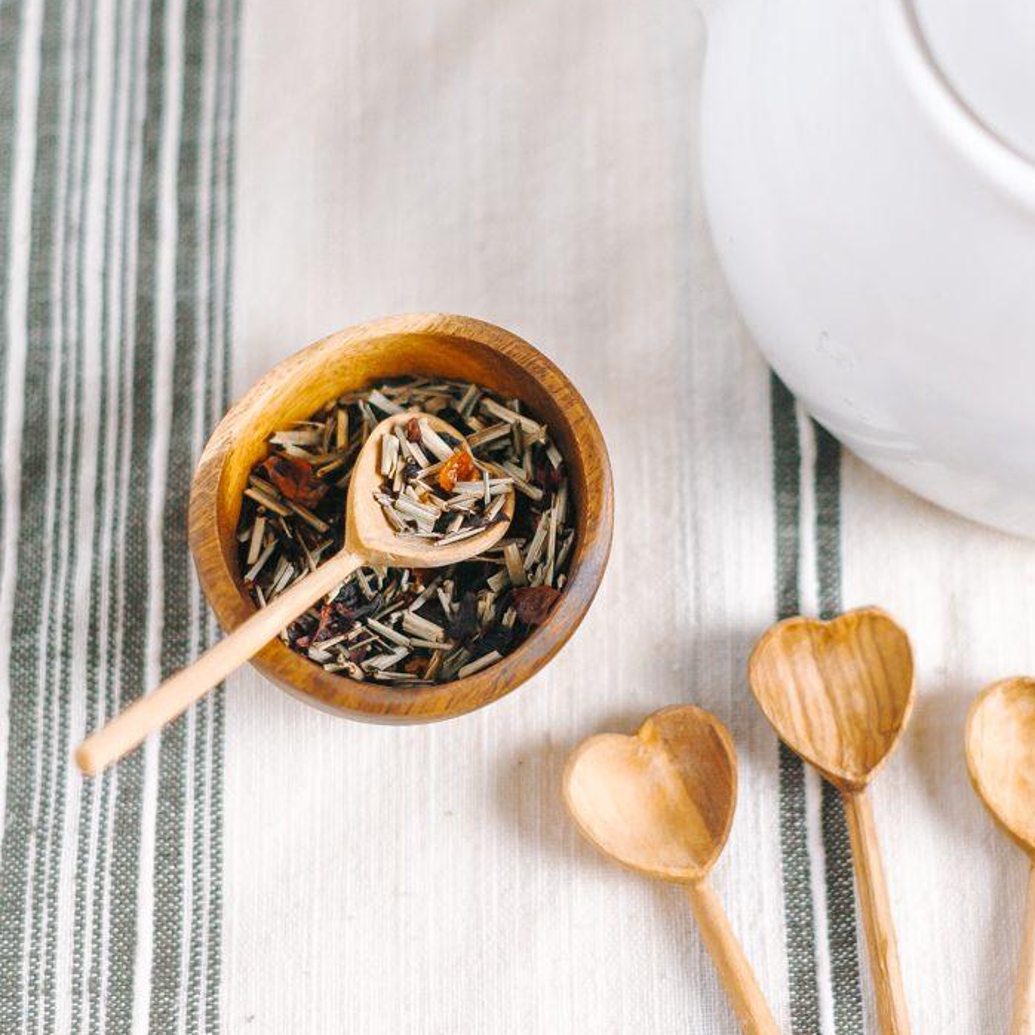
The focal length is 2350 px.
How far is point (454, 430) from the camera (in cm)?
45.4
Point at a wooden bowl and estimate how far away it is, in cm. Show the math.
Pixel: (356, 372)
Edges: (202, 584), (589, 411)
Size in the image = sqrt((589 - 202)**2 + (584 - 411)**2) = 424 px
Actual size ~ 8.0 cm
Distance = focal length * actual size / size in the image = 2350 * 8.0 / 424 = 44.3 cm
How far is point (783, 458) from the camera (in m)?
0.480
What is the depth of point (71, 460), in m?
0.487
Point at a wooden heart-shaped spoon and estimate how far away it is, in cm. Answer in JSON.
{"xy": [850, 743], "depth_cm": 45.6}
